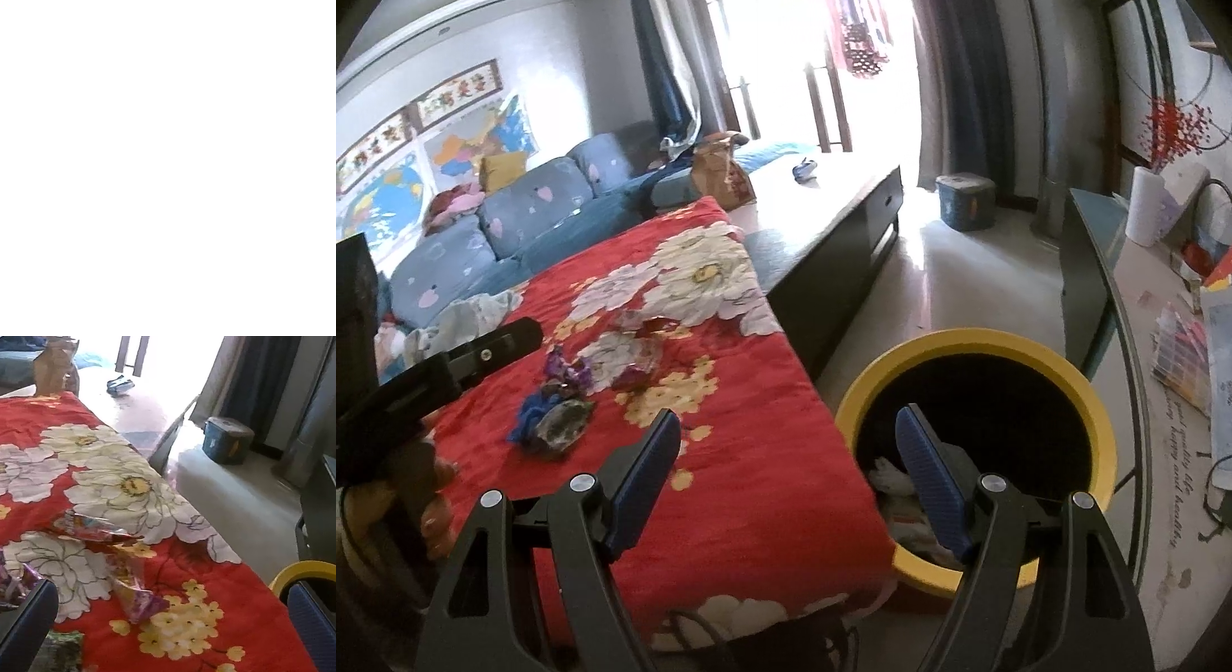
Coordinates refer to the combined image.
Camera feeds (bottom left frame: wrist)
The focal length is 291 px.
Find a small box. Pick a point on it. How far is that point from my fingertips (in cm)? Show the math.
Where the fingertips would meet: at (173, 579), depth ≈ 13.1 cm
Small box: at (228, 438), depth ≈ 180.1 cm
Forward = object depth − fingertip depth = 180.1 − 13.1 = 167.0 cm
Right of the fingertips ≈ 34.9 cm
Down from the fingertips ≈ -45.8 cm
Total distance = √(forward² + right² + down²) = √(167.0² + 34.9² + (-45.8)²) = 176.6 cm
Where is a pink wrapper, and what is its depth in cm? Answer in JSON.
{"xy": [140, 600], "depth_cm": 21.8}
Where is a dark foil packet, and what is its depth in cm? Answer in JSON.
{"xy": [55, 671], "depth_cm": 16.0}
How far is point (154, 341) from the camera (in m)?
2.373
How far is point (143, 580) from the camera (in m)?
0.258
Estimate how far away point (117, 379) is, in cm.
129.8
